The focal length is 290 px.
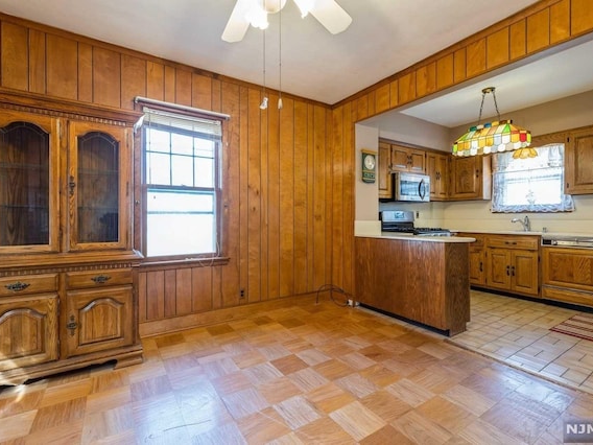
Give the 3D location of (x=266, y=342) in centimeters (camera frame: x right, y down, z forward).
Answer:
(-28, 110, 270)

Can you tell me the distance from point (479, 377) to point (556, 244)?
2.72 meters

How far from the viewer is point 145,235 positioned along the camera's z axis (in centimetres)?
279

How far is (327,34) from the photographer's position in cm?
245

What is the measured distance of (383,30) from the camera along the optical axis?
94.9 inches

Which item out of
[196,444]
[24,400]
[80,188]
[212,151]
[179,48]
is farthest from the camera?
[212,151]

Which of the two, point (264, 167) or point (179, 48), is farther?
point (264, 167)

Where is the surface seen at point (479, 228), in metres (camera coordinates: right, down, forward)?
(3.14, 0.10, 5.11)

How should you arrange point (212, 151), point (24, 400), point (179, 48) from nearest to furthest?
point (24, 400)
point (179, 48)
point (212, 151)

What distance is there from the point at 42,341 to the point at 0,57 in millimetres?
2152

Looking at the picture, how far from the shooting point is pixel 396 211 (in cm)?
475

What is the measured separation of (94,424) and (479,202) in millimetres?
5720

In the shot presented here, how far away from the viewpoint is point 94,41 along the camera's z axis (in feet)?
8.26

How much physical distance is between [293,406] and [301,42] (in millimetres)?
2780

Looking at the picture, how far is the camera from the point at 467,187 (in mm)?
5070

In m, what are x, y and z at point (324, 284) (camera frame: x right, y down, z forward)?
(0.37, 0.85, 4.02)

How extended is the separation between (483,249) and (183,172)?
14.3 ft

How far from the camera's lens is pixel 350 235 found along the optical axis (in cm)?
382

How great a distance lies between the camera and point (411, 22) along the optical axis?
2.31 m

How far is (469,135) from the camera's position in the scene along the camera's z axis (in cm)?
335

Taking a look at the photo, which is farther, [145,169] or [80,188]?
[145,169]

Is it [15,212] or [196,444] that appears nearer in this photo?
[196,444]

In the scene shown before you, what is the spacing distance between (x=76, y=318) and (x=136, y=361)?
547mm
